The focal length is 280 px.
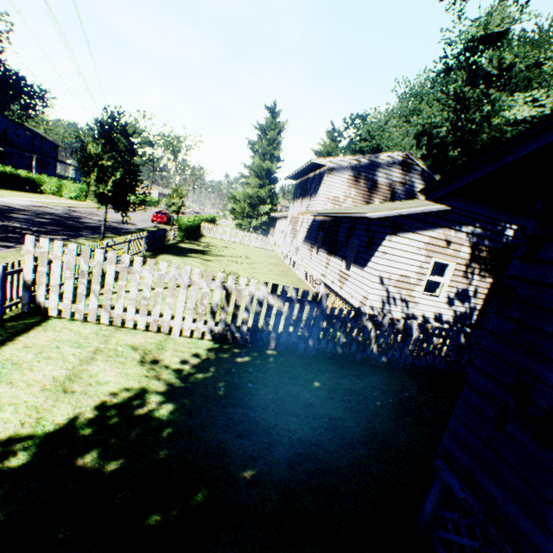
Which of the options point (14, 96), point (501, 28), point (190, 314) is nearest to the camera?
point (190, 314)

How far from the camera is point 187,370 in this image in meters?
6.04

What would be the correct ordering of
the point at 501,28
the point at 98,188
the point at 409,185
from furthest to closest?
the point at 501,28, the point at 409,185, the point at 98,188

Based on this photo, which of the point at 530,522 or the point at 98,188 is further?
the point at 98,188

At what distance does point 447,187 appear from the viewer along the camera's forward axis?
12.3ft

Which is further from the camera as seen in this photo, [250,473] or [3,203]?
[3,203]

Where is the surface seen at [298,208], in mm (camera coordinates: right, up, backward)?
(2008, 6183, -25203)

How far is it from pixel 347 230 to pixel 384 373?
7502 mm

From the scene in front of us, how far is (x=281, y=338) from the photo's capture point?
7.79 metres

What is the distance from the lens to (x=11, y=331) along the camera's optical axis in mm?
5926

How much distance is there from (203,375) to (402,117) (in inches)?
1496

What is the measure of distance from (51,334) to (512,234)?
50.3 feet

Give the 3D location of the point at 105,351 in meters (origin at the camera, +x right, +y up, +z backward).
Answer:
(-3.72, -1.63, -6.02)

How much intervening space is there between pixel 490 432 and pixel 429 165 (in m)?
38.2

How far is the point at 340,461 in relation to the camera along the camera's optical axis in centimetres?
456

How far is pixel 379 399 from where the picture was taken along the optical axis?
670 centimetres

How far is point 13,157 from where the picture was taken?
49.6 m

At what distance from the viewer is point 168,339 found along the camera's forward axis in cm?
717

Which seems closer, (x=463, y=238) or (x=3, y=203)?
(x=463, y=238)

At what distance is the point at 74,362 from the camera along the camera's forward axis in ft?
17.8

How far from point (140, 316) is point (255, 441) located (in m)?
4.36

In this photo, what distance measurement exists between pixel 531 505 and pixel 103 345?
284 inches

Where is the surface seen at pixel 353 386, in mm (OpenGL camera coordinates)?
(1961, -2794, -7012)
